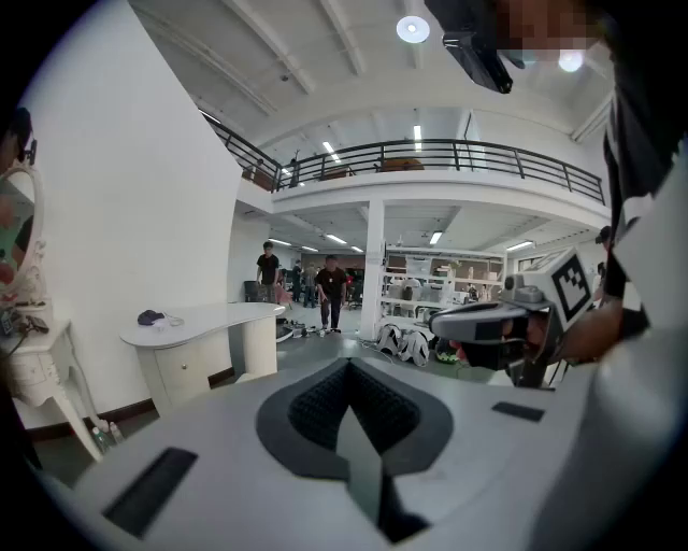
(1) Find a curved white desk. Give the pixel, then the depth in feet.
Solution: (204, 323), 2.5 feet
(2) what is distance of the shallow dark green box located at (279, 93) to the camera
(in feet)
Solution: Not in this picture
